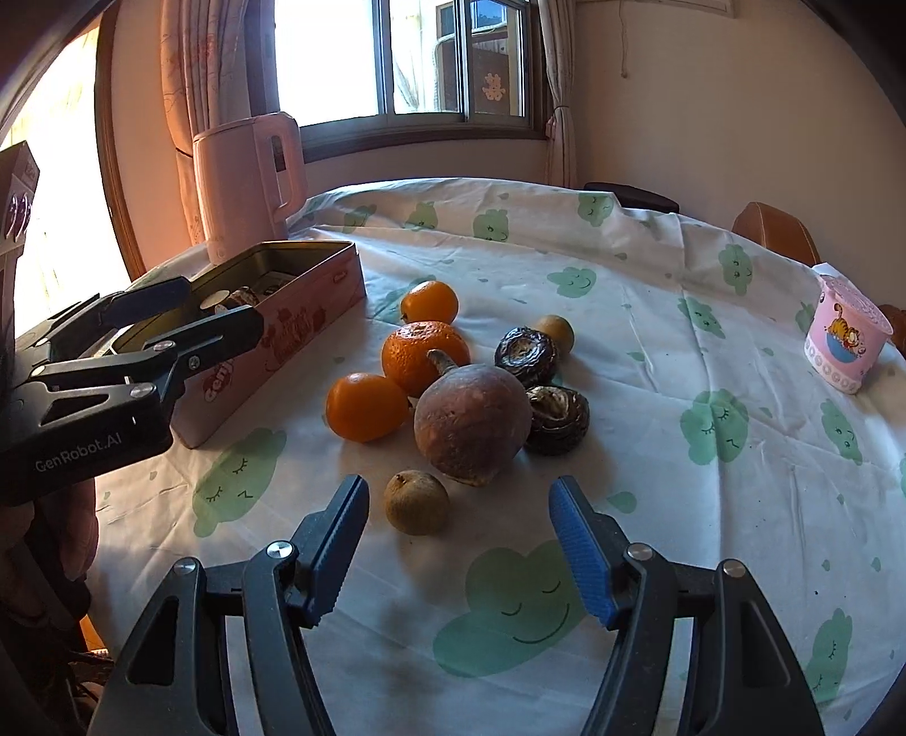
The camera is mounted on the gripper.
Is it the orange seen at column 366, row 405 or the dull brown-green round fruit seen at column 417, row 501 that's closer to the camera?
the dull brown-green round fruit
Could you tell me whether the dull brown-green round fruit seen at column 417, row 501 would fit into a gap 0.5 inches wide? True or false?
false
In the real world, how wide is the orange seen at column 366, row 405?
approx. 1.6 inches
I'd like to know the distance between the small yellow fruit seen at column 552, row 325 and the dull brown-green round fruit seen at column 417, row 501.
approx. 5.3 inches
